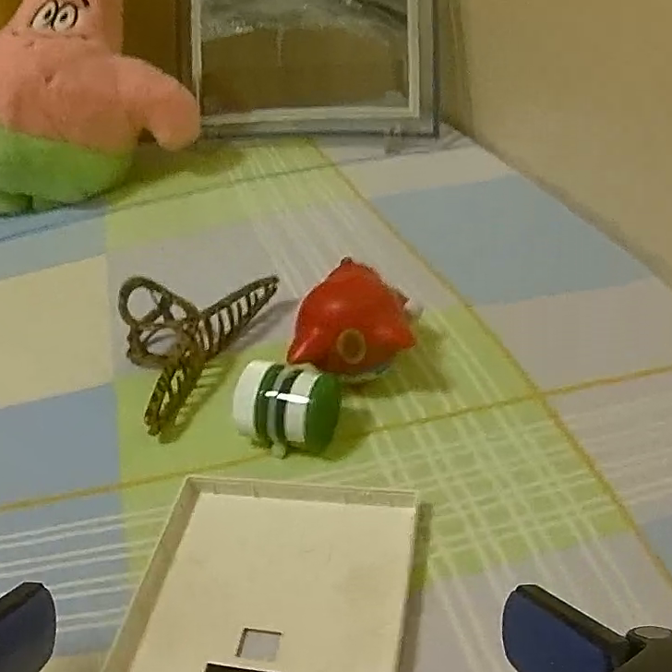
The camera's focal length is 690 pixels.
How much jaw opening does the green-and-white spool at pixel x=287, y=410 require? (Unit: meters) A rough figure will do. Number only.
0.04
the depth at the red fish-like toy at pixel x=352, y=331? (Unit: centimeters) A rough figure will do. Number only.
27
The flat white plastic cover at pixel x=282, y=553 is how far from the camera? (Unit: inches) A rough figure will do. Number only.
9
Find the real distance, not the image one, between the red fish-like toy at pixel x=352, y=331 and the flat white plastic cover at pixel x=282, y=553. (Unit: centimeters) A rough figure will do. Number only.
9
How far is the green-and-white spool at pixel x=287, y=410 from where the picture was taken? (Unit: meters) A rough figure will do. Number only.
0.25
